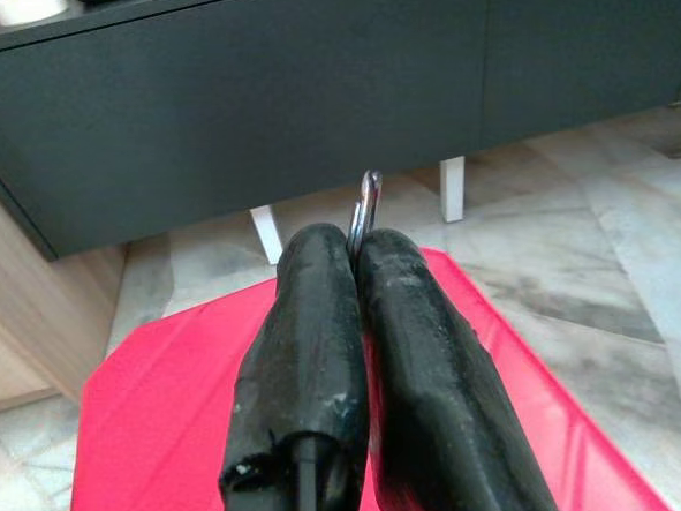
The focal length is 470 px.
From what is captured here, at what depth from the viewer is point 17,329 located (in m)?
0.684

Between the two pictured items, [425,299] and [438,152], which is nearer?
[425,299]

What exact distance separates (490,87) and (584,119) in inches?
8.52

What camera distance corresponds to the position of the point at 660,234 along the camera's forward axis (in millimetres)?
919

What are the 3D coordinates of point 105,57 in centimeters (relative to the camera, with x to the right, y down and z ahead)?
(-32.0, -26.9, 61.5)

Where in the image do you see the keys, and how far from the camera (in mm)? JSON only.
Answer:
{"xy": [365, 209], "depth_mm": 96}

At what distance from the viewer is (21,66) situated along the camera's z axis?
23.53 inches

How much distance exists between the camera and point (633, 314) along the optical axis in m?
0.795

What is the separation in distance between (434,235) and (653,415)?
0.510 metres

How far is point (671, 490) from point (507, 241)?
50.8 centimetres

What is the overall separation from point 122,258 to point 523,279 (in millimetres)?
892

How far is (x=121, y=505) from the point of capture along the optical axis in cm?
25.7

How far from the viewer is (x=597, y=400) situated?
69.1cm

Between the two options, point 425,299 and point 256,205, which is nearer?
point 425,299

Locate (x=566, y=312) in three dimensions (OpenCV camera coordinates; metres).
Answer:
(0.399, 0.100, 0.818)

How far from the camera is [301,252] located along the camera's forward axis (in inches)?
3.07

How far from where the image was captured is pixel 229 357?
1.056ft

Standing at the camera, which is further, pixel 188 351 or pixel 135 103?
pixel 135 103
